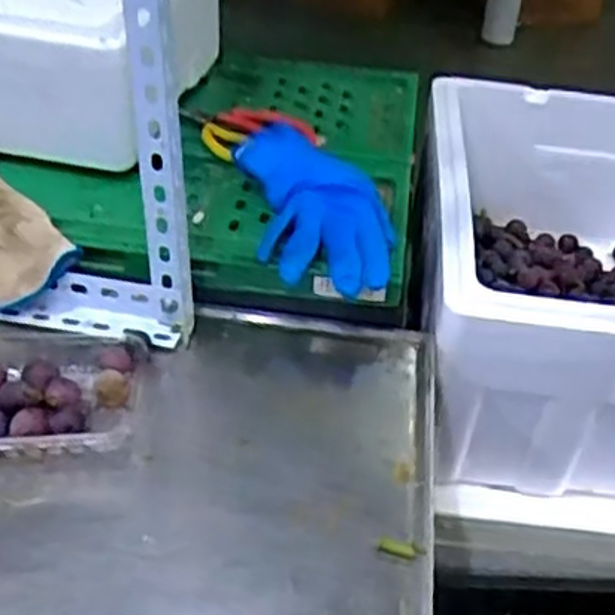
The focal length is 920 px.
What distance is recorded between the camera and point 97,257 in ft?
2.470

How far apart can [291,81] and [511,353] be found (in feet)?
1.301

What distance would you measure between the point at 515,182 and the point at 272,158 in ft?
1.148

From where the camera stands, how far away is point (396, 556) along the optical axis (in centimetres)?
57.6

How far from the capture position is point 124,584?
21.49 inches

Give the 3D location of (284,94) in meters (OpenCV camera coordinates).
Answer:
(-0.022, -0.211, 0.943)

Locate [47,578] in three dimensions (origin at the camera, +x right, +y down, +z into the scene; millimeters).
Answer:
(-158, 164, 555)

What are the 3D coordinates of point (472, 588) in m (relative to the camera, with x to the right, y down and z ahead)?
(0.150, 0.255, 0.814)

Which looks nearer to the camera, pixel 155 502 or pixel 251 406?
pixel 155 502

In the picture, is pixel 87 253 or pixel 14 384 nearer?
pixel 14 384

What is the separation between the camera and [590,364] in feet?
2.348

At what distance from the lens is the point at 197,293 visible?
749 millimetres

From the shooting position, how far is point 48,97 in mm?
794

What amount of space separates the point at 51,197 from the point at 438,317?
33.5 centimetres

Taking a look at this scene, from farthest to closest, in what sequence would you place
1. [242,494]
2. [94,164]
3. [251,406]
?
[94,164] > [251,406] > [242,494]

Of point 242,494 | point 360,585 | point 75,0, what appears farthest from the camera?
point 75,0

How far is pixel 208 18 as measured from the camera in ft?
3.139

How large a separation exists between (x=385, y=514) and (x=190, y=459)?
141 millimetres

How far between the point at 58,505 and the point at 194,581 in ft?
0.380

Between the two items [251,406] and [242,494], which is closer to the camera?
[242,494]

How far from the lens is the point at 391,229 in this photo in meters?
0.763

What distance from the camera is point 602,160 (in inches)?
38.63

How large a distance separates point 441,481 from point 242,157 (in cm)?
33.5
